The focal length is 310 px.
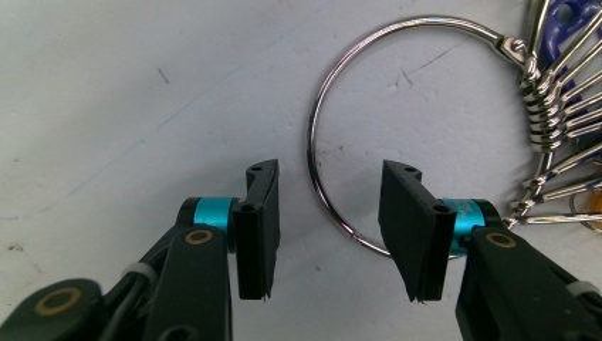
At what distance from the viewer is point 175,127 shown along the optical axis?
0.10 meters

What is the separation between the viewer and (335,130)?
10.8cm

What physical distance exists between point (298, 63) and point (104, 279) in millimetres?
108

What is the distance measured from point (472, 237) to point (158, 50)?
0.10m

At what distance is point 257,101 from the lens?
0.10m

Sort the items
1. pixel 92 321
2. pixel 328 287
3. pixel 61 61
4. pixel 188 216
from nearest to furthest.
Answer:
pixel 92 321 < pixel 188 216 < pixel 61 61 < pixel 328 287

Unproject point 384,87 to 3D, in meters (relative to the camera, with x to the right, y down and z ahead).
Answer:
(0.028, -0.028, 0.105)

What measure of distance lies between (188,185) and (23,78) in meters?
0.06

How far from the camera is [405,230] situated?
0.08 meters

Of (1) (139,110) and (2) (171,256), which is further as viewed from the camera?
(1) (139,110)

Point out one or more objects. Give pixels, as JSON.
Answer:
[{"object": "key ring", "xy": [334, 107]}]

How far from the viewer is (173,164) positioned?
0.11 metres

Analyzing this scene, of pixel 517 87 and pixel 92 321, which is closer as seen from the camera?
pixel 92 321

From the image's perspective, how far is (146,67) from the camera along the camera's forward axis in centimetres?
10.0

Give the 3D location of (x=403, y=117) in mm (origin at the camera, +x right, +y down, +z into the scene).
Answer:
(36, -19, 108)

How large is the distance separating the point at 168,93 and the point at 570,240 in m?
0.16

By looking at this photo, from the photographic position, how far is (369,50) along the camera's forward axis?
10.2 centimetres

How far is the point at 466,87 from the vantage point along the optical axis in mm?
107
